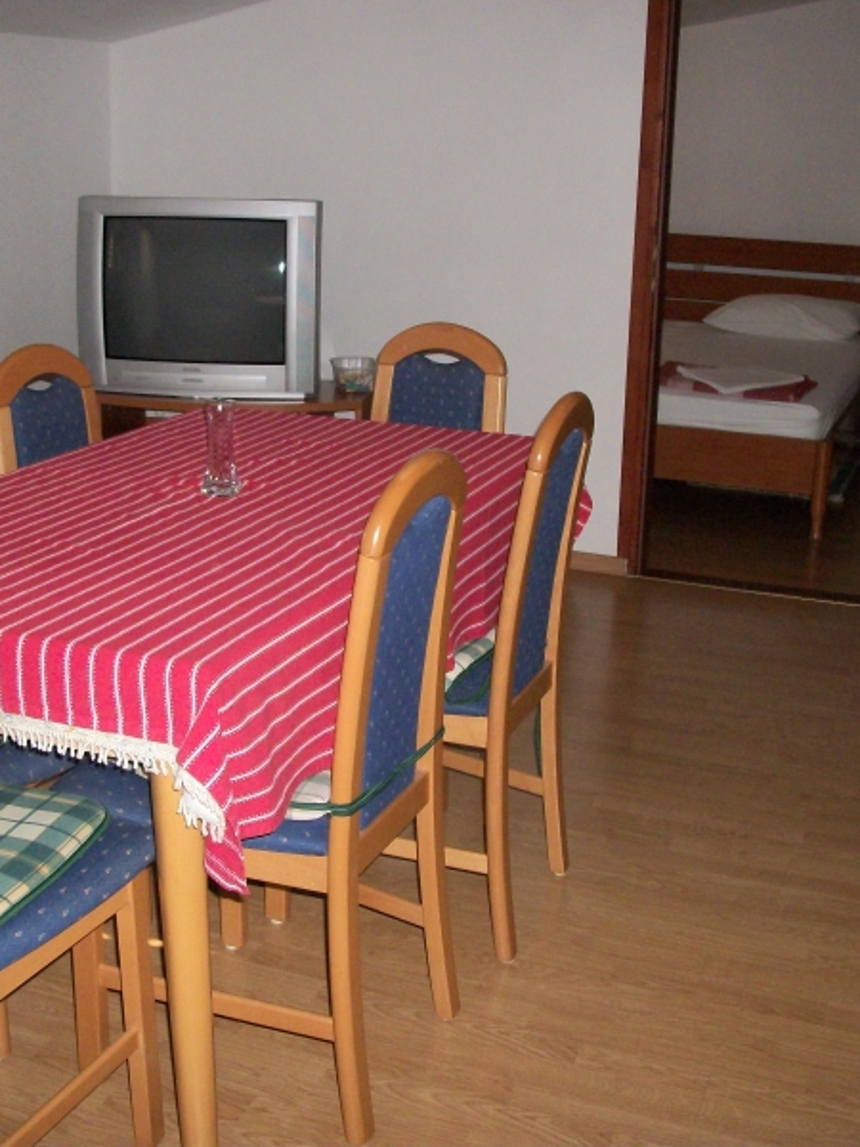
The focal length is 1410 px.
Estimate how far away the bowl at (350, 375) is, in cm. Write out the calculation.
Edges: (331, 365), (376, 365)
Actual size ≈ 14.9 cm
Size in pixels = 376 − 331 = 45 px
Distance = focal length × actual size ÷ size in pixels = 1410 × 14.9 ÷ 45 = 466.9 cm
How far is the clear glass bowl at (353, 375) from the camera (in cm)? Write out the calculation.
Edges: (331, 365), (376, 365)
Actual size ≈ 15.0 cm
Size in pixels = 376 − 331 = 45 px
Distance = focal length × actual size ÷ size in pixels = 1410 × 15.0 ÷ 45 = 470.0 cm
